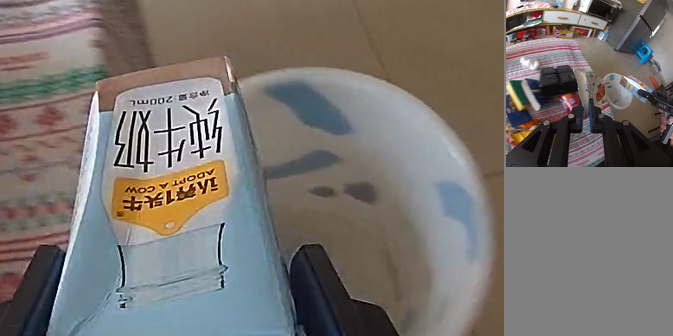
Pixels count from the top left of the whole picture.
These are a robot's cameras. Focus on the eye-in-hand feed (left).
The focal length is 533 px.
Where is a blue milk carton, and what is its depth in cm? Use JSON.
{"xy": [176, 241], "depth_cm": 10.3}
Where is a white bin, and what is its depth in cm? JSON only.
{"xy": [430, 171], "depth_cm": 27.8}
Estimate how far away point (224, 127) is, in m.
0.13
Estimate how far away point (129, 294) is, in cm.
9.4
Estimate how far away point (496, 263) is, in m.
0.50
